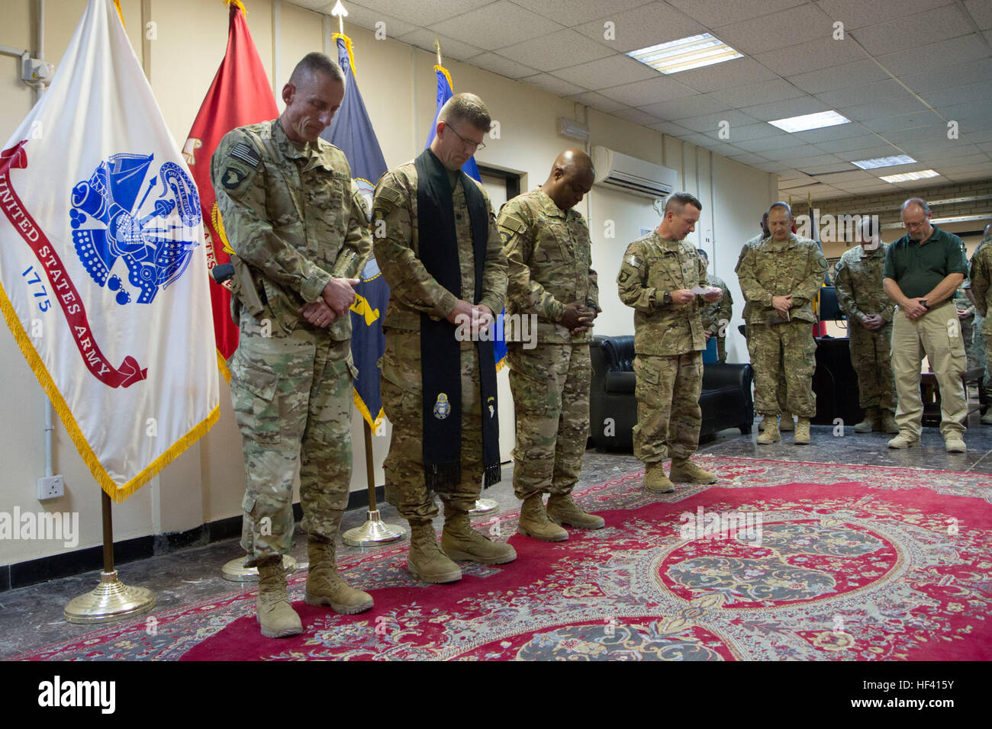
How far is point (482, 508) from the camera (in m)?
3.857
